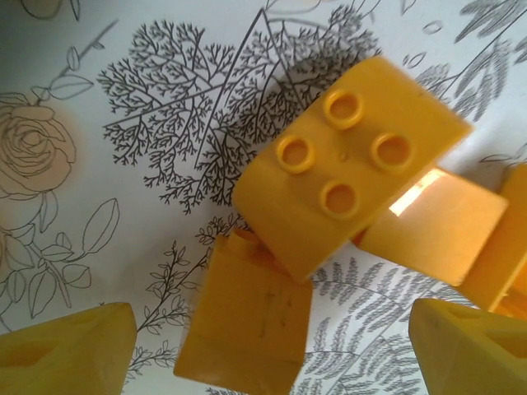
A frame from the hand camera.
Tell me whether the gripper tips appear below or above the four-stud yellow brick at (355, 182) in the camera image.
Below
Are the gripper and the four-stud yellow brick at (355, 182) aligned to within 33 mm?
No
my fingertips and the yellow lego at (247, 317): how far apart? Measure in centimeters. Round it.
About 1 cm
